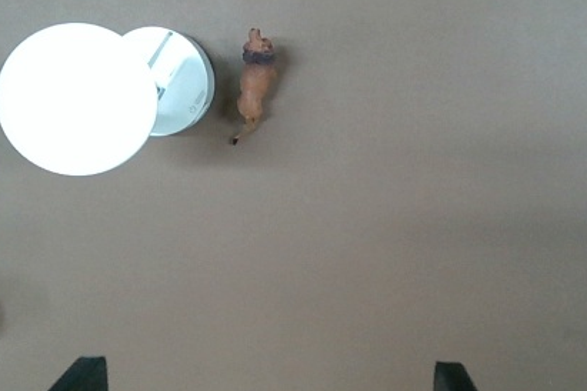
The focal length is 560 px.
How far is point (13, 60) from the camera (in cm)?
41.0
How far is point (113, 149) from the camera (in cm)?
42.1
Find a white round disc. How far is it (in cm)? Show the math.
Position in the image: (77, 99)
Edge pixels: (76, 23), (76, 174)
Apparent span = 174 - 23 = 151 px
Physical span ≈ 11.5 cm
Depth = focal length · physical span / apparent span = 560 · 11.5 / 151 = 42.6 cm
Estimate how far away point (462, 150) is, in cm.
63.7
